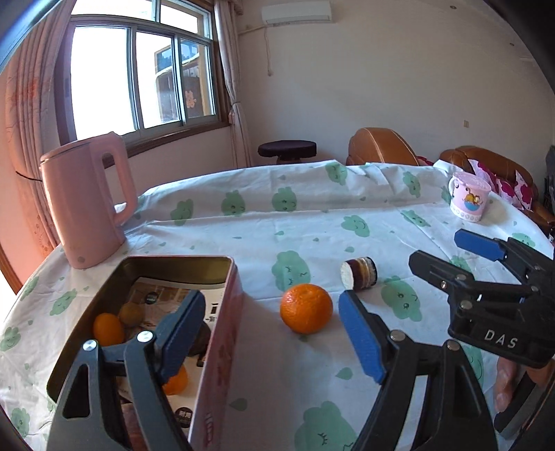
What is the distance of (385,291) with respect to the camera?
20.2 cm

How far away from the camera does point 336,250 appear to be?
0.270m

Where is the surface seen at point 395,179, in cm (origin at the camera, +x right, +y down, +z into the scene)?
(26.4, -12.3, 38.2)

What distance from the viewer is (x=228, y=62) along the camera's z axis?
1598 mm

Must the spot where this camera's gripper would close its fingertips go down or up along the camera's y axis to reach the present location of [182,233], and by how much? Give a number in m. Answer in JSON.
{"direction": "up", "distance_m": 0.040}

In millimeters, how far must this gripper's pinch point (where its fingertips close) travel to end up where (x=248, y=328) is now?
77

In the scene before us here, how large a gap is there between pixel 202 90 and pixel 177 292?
2253 millimetres

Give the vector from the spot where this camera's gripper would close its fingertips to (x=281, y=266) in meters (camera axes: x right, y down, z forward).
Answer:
(0.013, 0.000, 0.122)

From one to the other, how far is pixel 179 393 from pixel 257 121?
2615 millimetres

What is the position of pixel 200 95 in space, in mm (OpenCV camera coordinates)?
(-716, -1440, 1711)

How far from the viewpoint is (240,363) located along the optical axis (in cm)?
15.5

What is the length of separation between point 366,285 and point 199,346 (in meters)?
0.169

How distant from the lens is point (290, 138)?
2.305 metres

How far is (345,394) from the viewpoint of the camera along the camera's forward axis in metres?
0.121

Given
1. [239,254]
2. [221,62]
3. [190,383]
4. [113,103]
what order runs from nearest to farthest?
[190,383] → [239,254] → [113,103] → [221,62]

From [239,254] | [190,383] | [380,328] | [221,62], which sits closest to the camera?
[380,328]

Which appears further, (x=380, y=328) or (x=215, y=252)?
(x=215, y=252)

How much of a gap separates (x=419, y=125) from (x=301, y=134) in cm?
147.2

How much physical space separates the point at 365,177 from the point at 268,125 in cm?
224.9

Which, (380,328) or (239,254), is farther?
(239,254)

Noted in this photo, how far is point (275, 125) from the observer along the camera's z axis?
2.245m

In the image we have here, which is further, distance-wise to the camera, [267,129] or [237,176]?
[267,129]

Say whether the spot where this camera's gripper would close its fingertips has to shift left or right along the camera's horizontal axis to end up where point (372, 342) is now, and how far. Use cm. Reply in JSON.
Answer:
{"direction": "right", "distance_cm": 4.0}

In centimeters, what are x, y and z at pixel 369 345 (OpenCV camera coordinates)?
(3.9, 4.3, 7.1)

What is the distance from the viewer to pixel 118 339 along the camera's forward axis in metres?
0.151

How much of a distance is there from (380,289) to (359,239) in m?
0.097

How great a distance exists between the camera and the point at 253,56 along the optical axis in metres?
1.805
